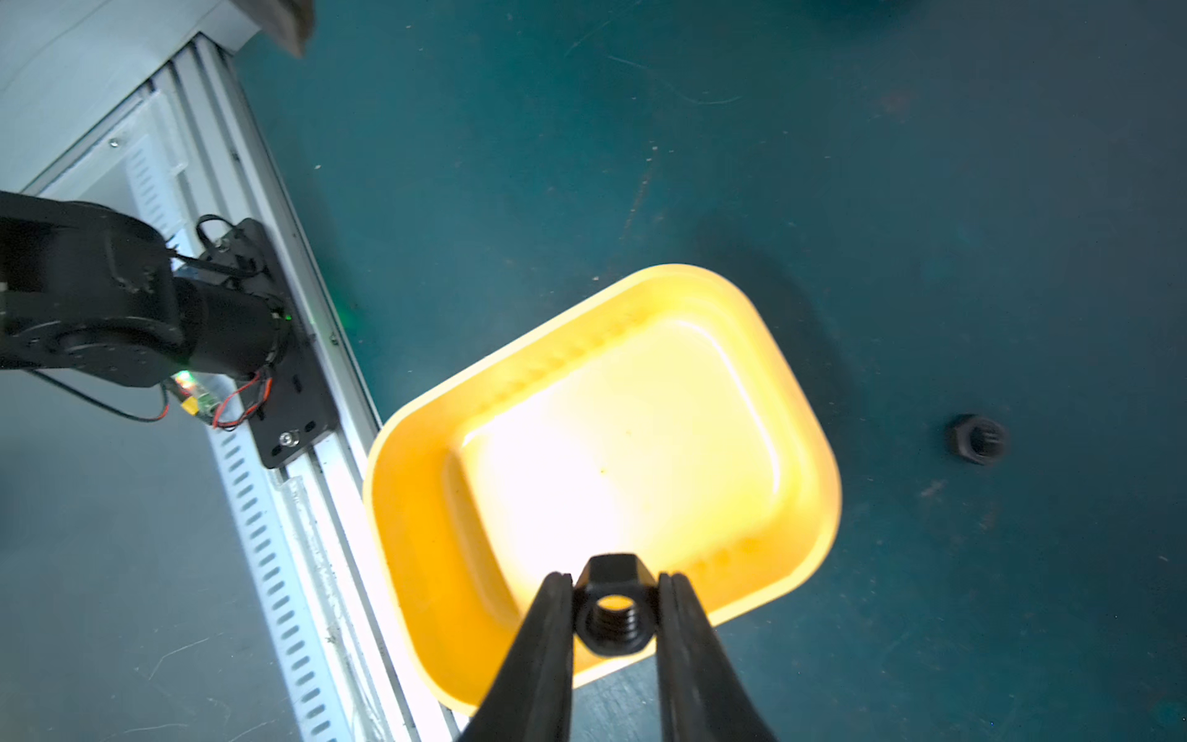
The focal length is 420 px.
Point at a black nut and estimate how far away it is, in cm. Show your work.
Position in the image: (616, 583)
Edge pixels: (575, 605), (655, 605)
Span in pixels = 655 − 575 = 80 px
True span ≈ 1.6 cm
Depth = focal length × true span ÷ span in pixels = 420 × 1.6 ÷ 80 = 8.4 cm
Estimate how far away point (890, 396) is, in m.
0.255
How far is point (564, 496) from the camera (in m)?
0.283
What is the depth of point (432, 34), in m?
0.365
